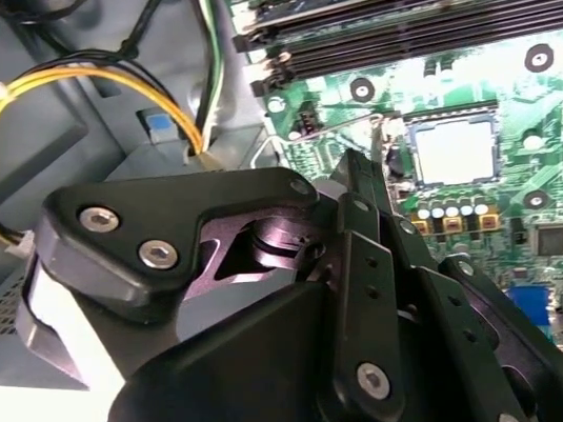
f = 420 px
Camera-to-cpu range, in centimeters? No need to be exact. Approximately 20 cm.
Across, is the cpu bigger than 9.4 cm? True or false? False.
